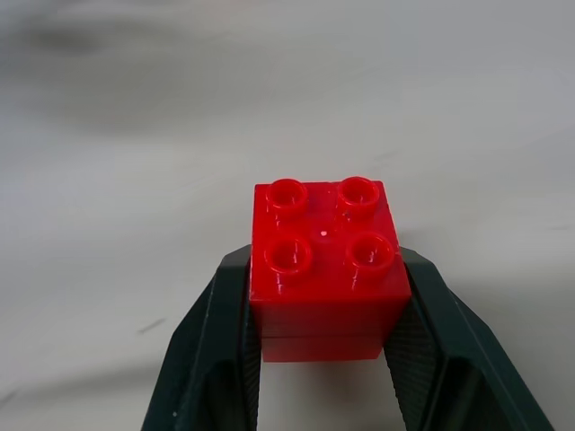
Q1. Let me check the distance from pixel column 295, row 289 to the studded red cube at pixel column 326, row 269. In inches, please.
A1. 0.3

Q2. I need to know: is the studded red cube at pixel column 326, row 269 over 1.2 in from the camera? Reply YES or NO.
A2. YES

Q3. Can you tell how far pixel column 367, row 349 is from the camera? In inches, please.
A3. 3.3

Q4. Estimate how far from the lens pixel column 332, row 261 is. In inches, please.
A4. 2.8

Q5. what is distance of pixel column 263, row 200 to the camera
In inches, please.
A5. 3.2

